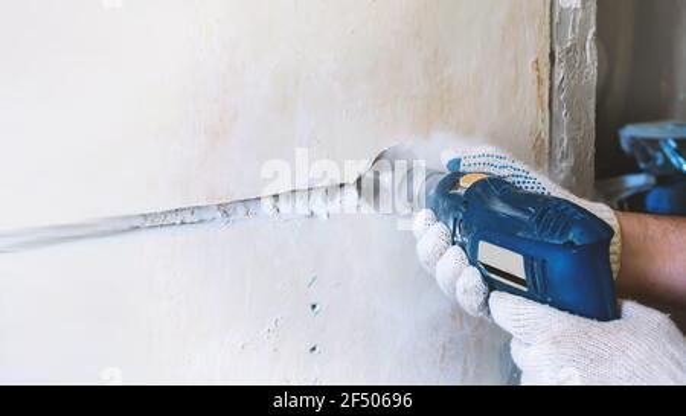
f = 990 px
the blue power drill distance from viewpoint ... 85.1 cm
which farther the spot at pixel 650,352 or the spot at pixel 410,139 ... the spot at pixel 410,139
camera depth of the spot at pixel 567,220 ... 83.7 cm
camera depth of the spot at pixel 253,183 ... 95.7 cm
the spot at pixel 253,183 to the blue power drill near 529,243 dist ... 27.4 cm
